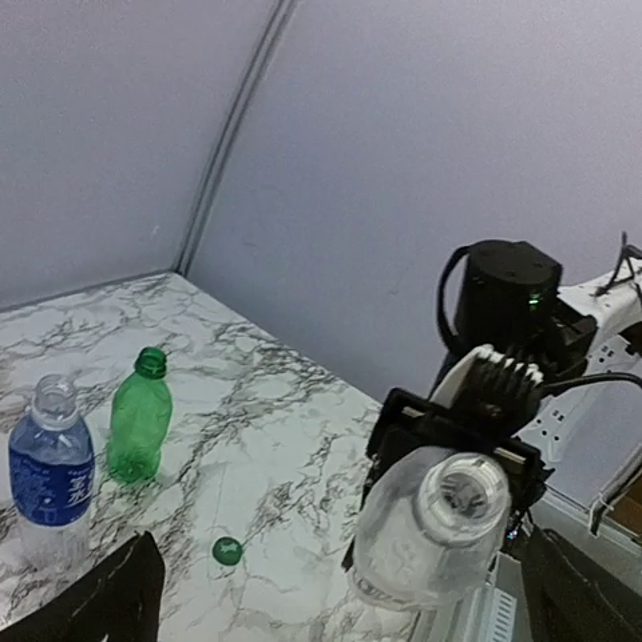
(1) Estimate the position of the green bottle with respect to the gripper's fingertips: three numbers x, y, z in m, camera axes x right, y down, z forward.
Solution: (-0.188, 0.027, 0.303)
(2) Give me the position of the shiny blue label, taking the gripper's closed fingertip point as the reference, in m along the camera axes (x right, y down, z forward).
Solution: (-0.190, 0.055, 0.151)
